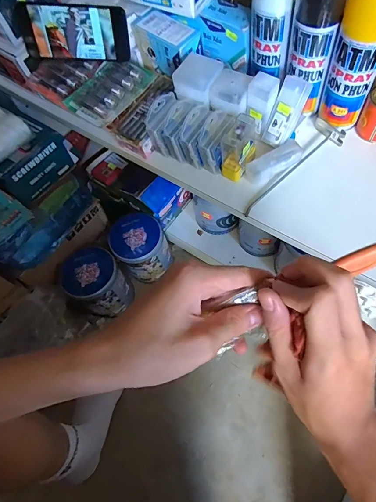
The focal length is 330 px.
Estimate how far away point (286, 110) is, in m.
0.48
